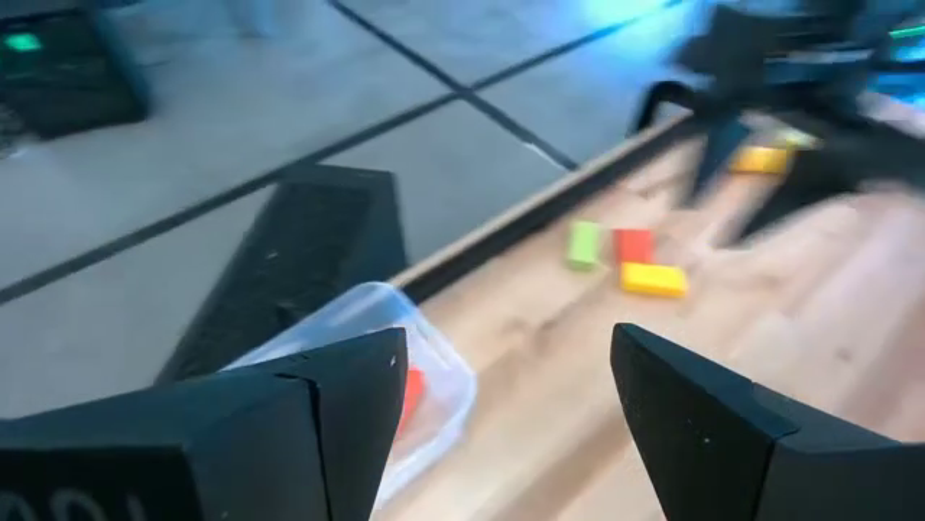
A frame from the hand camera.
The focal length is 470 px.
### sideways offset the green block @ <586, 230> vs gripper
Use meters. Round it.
Looks like 0.12 meters to the right.

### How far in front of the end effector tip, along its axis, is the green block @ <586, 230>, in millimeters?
412 millimeters along the approach axis.

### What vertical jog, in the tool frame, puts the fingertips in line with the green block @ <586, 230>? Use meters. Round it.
Go 0.09 meters down.

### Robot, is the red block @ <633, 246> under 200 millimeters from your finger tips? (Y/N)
N

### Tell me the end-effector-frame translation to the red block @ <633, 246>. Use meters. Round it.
Go 0.17 meters to the right, 0.10 meters down and 0.39 meters forward.

